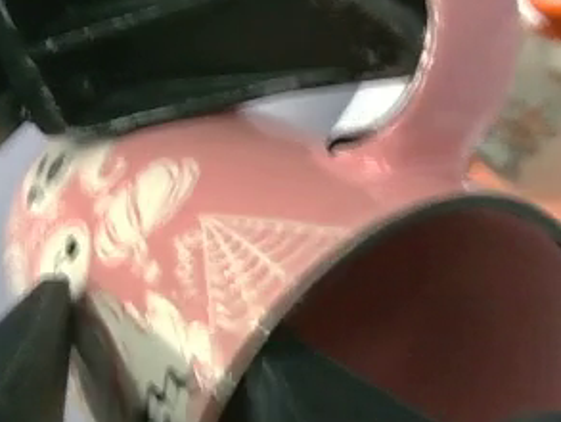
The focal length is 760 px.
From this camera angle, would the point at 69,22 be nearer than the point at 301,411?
No

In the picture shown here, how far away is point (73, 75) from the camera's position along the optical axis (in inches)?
6.43

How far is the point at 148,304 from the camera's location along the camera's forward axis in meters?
0.118

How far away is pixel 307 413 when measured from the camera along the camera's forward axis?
83mm

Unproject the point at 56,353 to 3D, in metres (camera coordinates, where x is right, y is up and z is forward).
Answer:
(-0.038, -0.025, 0.125)

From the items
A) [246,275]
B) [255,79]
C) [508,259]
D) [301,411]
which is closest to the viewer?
[301,411]

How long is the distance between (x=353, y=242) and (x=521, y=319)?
0.161ft

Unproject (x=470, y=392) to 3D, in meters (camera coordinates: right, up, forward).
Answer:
(0.035, -0.034, 0.149)

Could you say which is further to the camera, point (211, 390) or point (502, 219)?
point (502, 219)

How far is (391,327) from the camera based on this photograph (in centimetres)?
15.0

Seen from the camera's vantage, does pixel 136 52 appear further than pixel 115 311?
Yes

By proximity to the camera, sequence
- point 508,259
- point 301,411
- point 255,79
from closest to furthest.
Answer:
point 301,411 → point 508,259 → point 255,79

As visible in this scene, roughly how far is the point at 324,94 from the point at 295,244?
0.694 metres

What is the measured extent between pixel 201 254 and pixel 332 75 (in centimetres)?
5.2

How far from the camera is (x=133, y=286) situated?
4.82 inches

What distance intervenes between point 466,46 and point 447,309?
0.052 meters

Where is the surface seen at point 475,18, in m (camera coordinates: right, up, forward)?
(0.028, 0.028, 0.116)

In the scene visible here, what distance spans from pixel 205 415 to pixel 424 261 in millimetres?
56

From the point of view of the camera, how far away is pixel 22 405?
97 mm

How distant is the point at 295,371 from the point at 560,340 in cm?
6.1

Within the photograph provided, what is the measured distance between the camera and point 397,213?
11.0 centimetres

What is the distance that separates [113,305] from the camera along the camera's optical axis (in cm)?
12.4

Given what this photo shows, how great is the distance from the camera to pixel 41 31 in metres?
0.155
